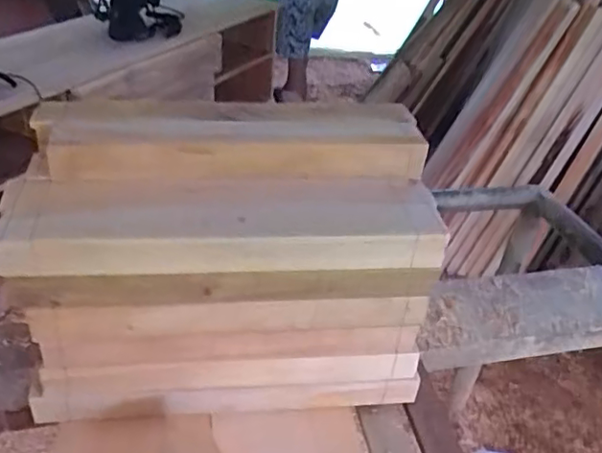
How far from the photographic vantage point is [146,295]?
1.756 feet

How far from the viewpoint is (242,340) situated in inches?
23.03

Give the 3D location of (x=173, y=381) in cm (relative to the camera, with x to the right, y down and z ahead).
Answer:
(-12.7, 15.4, 60.2)

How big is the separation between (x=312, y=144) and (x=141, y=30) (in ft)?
4.840

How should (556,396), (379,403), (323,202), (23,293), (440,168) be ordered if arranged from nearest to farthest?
(23,293), (323,202), (379,403), (556,396), (440,168)

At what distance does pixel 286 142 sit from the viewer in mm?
571

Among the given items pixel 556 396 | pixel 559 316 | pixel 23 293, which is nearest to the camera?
pixel 23 293

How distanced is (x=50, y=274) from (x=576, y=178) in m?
1.993

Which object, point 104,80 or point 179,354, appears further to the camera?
point 104,80

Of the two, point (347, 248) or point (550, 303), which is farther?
point (550, 303)

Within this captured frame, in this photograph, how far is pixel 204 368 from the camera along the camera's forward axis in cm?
59.9

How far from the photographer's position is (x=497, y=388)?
67.61 inches

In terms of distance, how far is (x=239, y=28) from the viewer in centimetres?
213.6

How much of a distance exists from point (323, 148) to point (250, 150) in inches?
2.77

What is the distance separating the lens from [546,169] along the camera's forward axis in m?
2.157

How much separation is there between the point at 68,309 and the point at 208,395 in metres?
0.173

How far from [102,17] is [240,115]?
4.670 feet

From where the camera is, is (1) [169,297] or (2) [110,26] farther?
(2) [110,26]

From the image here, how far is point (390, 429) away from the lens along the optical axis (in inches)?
25.61

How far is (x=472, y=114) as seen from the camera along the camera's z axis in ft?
8.260

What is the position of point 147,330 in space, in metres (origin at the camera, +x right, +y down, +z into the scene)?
(-0.142, 0.096, 0.559)

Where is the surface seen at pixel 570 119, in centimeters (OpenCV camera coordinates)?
(91.9, -36.4, 205.8)

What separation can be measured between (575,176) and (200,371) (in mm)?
1861
